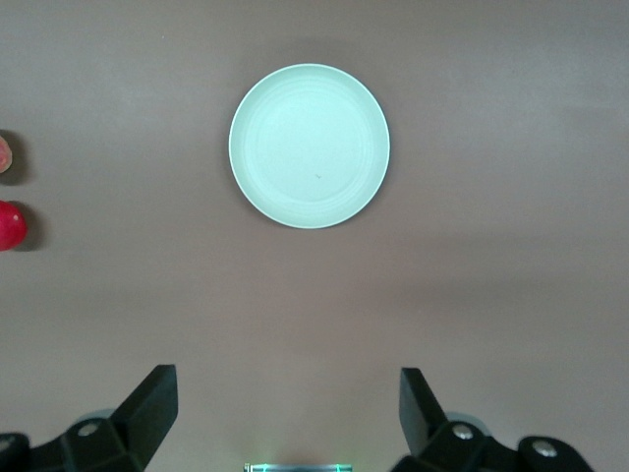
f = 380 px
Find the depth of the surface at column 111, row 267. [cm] 59 cm
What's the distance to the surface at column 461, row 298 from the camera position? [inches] 24 in
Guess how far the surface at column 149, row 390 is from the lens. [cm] 13 cm
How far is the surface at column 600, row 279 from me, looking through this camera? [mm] 618 mm
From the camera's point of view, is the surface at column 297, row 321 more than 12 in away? yep
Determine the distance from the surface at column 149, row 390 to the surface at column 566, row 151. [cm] 64 cm
